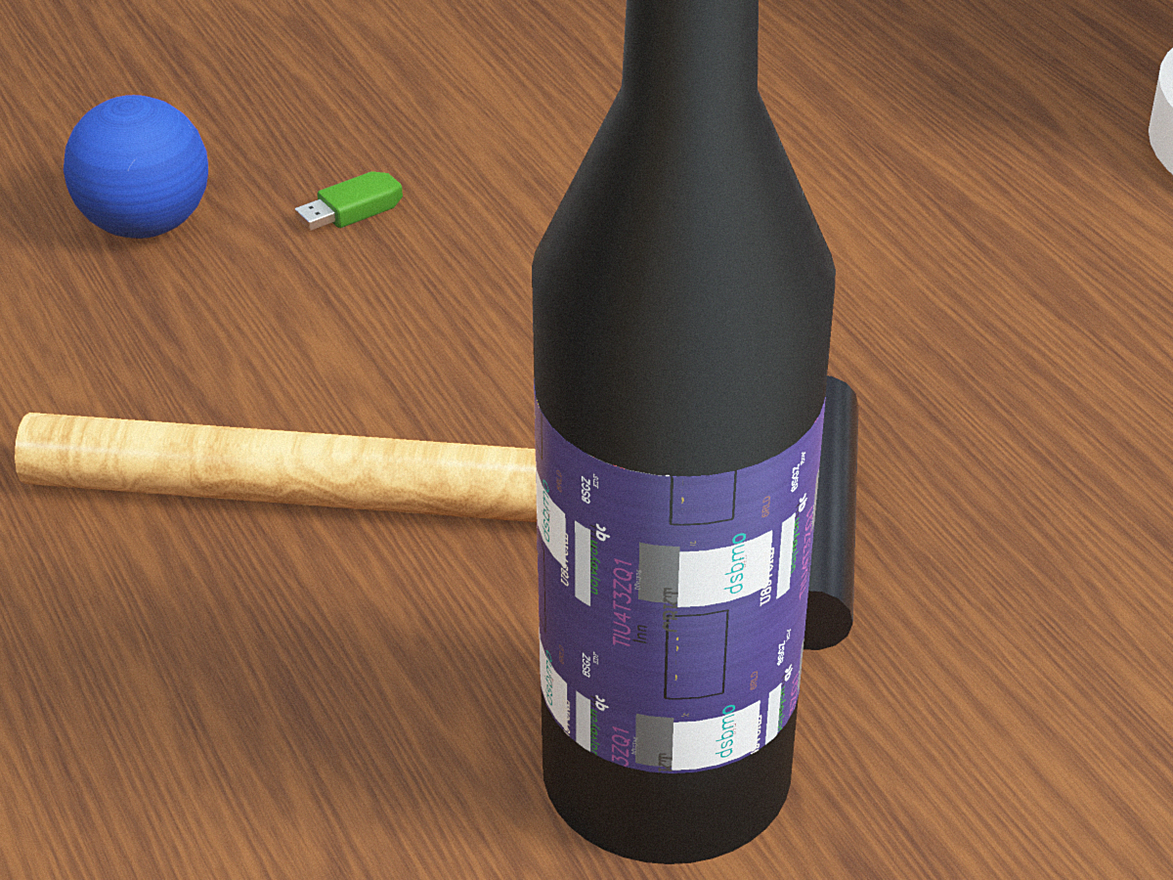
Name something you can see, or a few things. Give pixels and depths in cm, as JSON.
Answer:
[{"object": "plug", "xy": [351, 200], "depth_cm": 87.8}]

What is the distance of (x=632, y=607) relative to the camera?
0.57 meters

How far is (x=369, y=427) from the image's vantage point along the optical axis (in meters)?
0.78

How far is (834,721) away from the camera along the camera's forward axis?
0.67 metres

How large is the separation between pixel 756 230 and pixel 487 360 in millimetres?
317

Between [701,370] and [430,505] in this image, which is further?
[430,505]

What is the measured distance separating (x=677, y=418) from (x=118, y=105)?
0.40 m

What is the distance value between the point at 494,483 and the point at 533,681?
76 millimetres

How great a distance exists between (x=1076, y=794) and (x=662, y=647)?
0.519 feet

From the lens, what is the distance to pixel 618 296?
20.13 inches

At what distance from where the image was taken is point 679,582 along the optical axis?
55.8 cm

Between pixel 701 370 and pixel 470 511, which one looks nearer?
pixel 701 370

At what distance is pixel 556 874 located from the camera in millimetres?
628

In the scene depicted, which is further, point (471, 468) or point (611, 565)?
point (471, 468)

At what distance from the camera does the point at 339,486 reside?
28.90 inches

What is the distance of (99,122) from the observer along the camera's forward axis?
2.763 feet

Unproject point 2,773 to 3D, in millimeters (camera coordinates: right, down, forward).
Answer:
(-178, 102, 658)

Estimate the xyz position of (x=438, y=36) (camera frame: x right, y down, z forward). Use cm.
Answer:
(-6.9, -18.7, 100.1)
